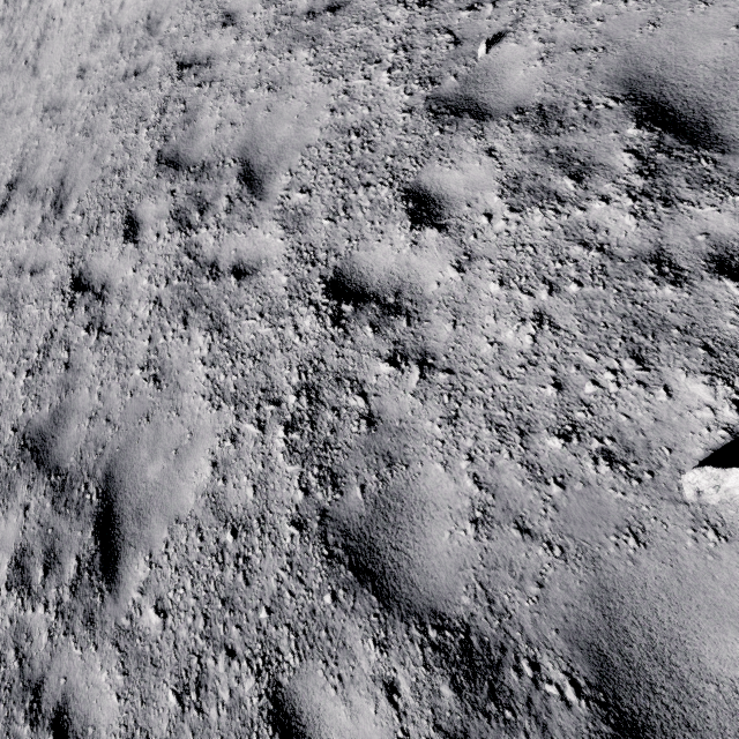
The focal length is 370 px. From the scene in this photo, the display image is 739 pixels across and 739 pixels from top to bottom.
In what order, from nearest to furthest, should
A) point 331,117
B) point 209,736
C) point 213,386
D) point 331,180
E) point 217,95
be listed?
point 209,736 < point 213,386 < point 331,180 < point 331,117 < point 217,95

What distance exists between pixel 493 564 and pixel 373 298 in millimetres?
2192

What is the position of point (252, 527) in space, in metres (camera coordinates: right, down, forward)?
(-0.92, 1.24, 2.90)

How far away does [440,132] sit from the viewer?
142 inches

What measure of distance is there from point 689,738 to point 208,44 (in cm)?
928

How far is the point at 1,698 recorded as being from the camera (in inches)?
124

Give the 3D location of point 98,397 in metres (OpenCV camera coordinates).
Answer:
(-3.03, 0.32, 4.14)

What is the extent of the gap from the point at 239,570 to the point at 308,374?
5.29ft

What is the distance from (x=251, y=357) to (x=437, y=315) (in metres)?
1.80

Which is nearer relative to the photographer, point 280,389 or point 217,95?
point 280,389

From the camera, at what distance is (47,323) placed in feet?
16.5

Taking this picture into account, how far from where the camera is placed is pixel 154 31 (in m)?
7.07

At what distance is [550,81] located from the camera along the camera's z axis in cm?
333

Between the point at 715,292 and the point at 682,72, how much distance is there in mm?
1965

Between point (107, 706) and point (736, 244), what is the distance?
18.0 ft

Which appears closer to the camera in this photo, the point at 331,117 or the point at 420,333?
the point at 420,333

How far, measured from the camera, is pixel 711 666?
5.85 ft

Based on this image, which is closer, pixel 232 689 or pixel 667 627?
pixel 667 627

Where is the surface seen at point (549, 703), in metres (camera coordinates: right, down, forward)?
(0.94, 1.75, 1.93)

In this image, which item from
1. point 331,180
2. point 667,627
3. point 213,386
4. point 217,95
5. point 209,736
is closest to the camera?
point 667,627

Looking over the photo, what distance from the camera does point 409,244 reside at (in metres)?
3.31

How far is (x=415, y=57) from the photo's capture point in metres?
4.11

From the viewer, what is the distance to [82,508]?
3611 millimetres
